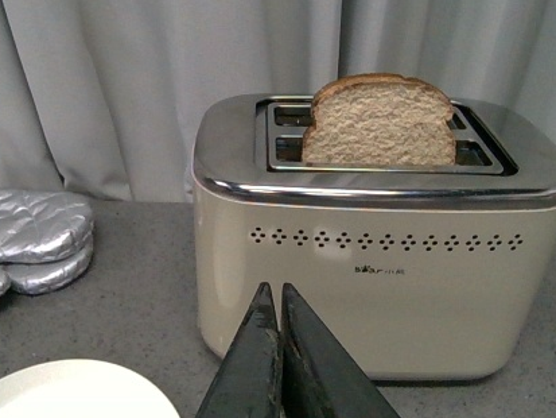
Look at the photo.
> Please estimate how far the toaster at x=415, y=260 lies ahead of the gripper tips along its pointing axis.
~0.193 m.
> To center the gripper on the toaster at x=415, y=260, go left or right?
Right.
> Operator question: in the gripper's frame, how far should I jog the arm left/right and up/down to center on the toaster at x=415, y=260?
Right 0.117 m; down 0.148 m.
